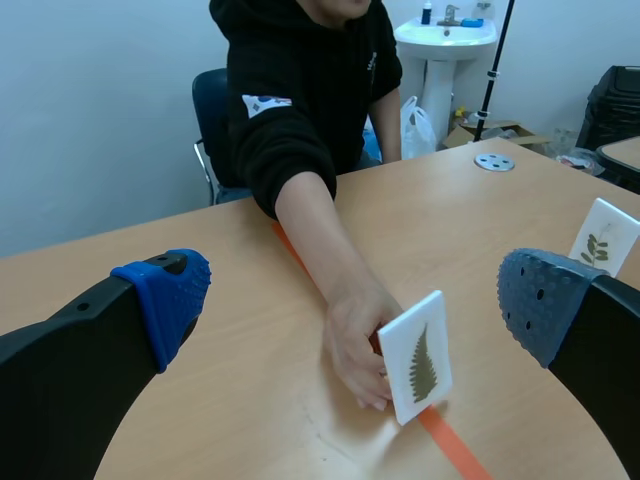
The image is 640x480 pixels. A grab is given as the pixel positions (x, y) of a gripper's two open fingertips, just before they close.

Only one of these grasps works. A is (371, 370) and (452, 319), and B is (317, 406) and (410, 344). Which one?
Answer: A

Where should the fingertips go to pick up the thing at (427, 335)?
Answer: [[388, 313], [450, 358]]

